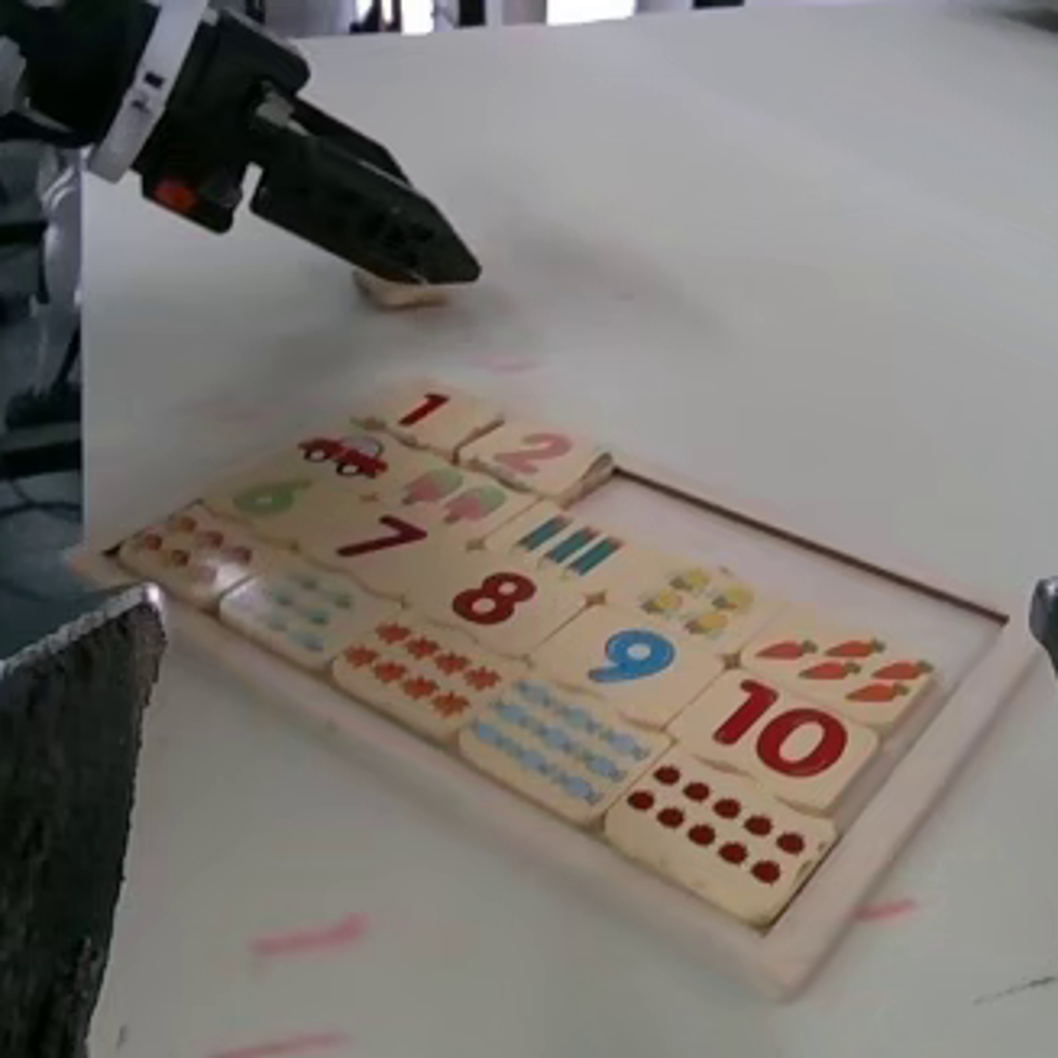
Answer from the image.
To remove the tile at pixel (706, 826) from the shot by discarding one half, right or left, which half goes?
Answer:
Right.
The puzzle board at pixel (706, 710) would end up on which side, right or left, if the picture were turned through 180°?
Answer:
Left.
Suppose a fan blew on the puzzle board at pixel (706, 710) from the side that faces away from the centre of the picture. Which way would it get pushed, left or right?
Answer:
Left.
